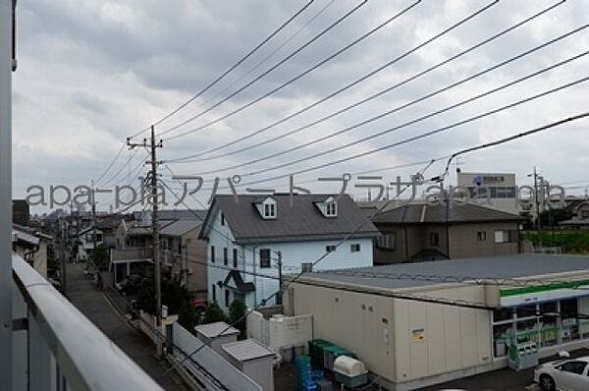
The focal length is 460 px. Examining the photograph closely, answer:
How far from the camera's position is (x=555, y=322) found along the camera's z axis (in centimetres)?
1073

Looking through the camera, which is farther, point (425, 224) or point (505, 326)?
point (425, 224)

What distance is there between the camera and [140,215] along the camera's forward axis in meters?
26.3

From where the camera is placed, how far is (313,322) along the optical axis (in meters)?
10.9

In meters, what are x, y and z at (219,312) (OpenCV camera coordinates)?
(-2.00, 3.13, 12.15)

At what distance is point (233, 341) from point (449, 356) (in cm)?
427

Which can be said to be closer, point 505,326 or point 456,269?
point 505,326

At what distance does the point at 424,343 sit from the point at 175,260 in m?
14.2

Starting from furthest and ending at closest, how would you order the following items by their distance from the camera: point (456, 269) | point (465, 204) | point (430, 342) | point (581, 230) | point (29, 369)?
point (581, 230)
point (465, 204)
point (456, 269)
point (430, 342)
point (29, 369)

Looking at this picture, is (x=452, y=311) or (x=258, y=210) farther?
(x=258, y=210)

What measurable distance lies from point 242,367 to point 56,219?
41.3ft

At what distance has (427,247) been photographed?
762 inches

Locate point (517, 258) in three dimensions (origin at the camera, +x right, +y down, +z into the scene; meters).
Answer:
(7.10, 2.01, 14.48)

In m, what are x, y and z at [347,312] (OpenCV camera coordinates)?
(1.12, 2.49, 9.67)

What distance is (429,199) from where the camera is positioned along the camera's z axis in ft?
63.0

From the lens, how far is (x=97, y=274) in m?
22.0

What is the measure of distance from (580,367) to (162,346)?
8.82m

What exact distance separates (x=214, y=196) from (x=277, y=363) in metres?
8.19

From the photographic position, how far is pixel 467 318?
9273 mm

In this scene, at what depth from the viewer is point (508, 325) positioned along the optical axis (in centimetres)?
987

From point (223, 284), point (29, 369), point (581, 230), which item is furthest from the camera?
point (581, 230)

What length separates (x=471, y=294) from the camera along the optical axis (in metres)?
9.39

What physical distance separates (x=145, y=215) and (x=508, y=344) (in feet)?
66.5
